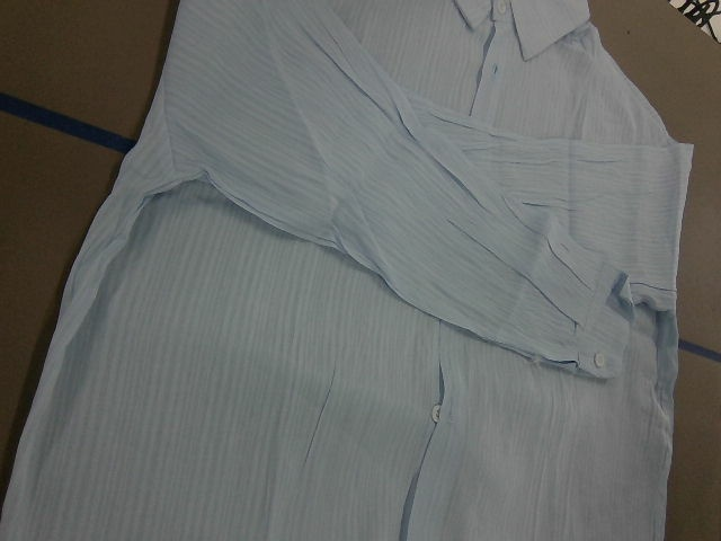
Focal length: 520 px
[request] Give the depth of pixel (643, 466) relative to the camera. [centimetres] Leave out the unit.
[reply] 49.4
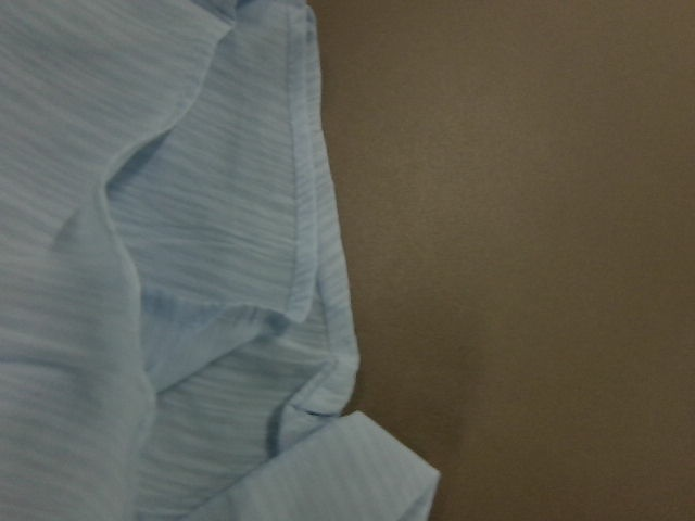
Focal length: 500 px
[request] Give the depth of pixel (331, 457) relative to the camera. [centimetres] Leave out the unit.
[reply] 17.0
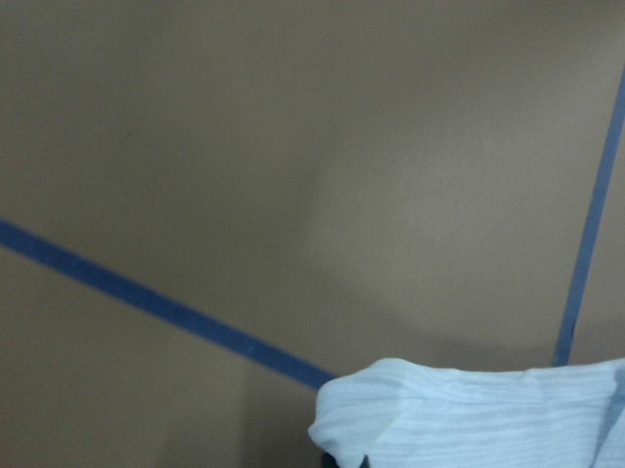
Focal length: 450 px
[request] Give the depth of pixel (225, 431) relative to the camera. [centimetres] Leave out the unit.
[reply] 20.9
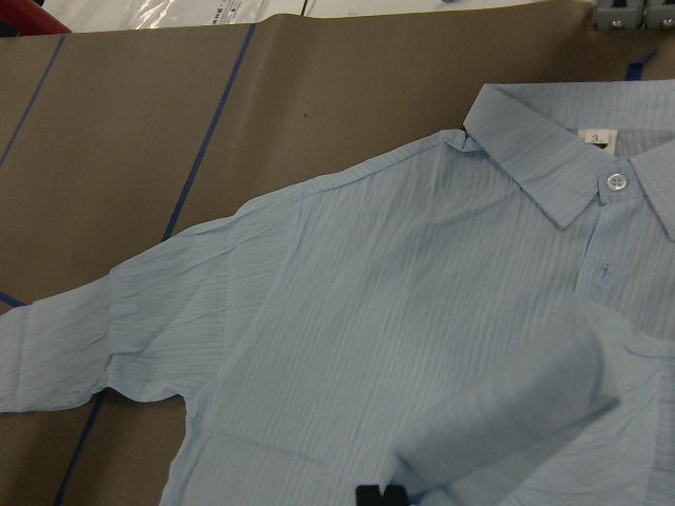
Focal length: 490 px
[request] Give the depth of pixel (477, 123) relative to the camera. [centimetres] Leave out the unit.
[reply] 39.1
